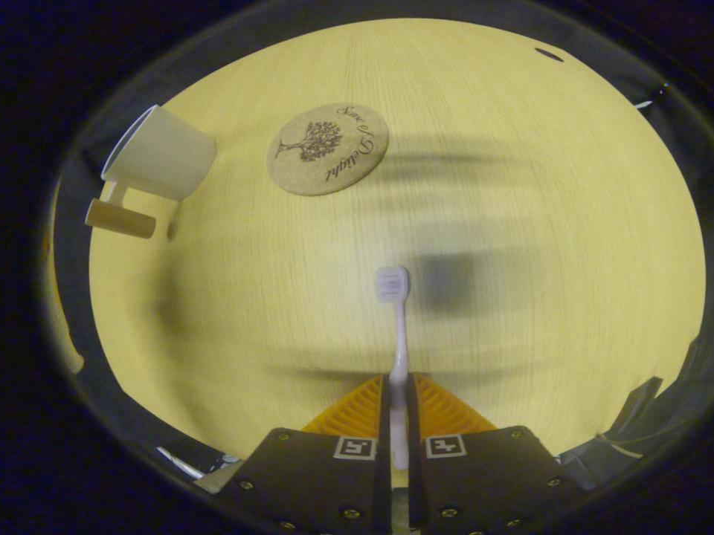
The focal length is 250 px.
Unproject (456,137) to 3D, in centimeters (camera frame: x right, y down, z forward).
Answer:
(7.5, -12.3, 16.3)

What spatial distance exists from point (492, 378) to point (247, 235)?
235mm

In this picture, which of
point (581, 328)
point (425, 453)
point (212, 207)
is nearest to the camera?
point (425, 453)

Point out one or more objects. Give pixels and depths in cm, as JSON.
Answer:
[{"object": "toothbrush", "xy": [401, 362], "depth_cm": 14.6}]

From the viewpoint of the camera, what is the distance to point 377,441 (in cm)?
6.8

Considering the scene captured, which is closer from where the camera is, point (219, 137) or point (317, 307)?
point (317, 307)

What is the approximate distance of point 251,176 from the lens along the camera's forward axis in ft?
0.655

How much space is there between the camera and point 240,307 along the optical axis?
0.191 m

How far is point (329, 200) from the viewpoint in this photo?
0.592ft

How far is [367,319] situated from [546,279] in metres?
0.138

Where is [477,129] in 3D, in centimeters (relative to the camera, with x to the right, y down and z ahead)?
(9.5, -13.7, 15.9)

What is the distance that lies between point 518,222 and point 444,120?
0.118m

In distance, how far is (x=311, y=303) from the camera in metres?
0.177

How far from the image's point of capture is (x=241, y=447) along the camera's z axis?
0.625 ft

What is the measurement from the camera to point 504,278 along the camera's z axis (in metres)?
0.148

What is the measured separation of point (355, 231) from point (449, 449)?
0.156 m

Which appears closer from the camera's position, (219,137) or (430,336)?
(430,336)

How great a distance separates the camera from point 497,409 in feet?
0.453
